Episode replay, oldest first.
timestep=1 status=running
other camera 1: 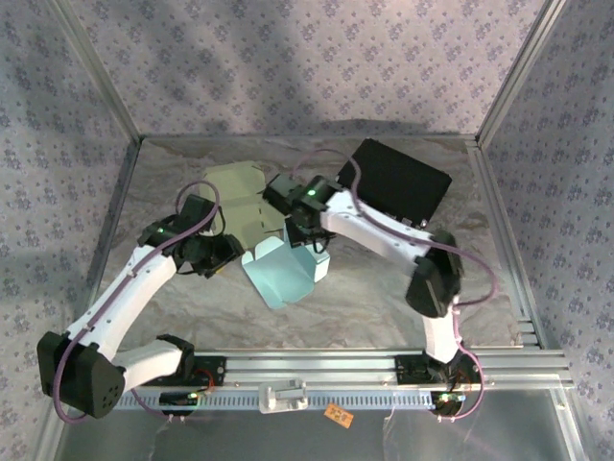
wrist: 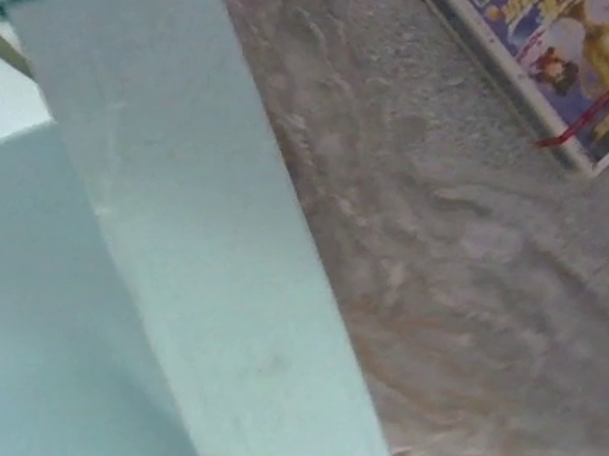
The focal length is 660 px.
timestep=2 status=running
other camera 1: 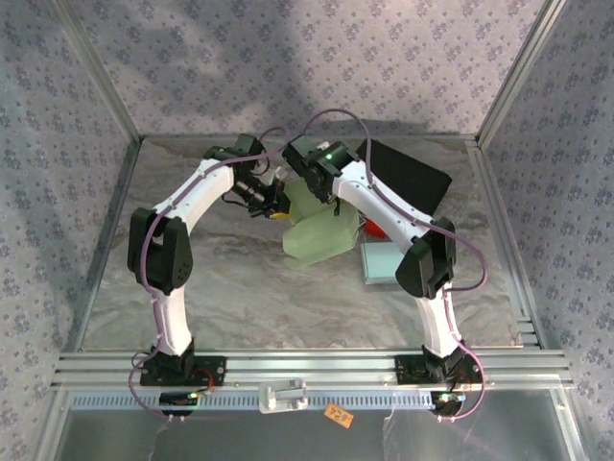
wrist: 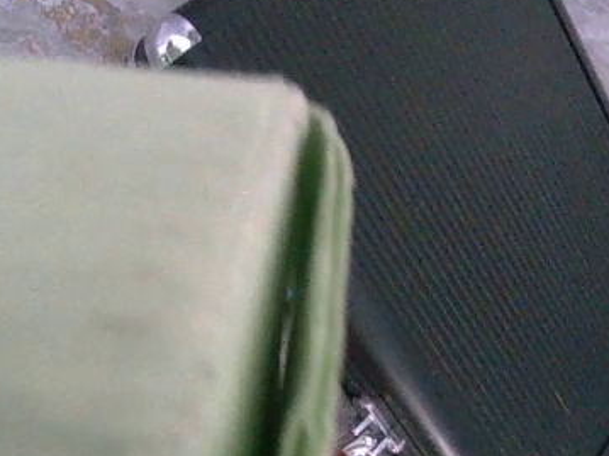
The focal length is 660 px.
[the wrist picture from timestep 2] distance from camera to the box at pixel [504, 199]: 31.4 cm.
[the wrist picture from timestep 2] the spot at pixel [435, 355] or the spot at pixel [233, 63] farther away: The spot at pixel [435, 355].
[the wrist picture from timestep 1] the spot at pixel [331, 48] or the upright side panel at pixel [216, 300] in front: The upright side panel at pixel [216, 300].
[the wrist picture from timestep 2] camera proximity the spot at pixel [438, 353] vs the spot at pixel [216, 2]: The spot at pixel [216, 2].
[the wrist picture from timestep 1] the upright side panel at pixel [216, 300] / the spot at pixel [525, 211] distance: 15.5 cm.
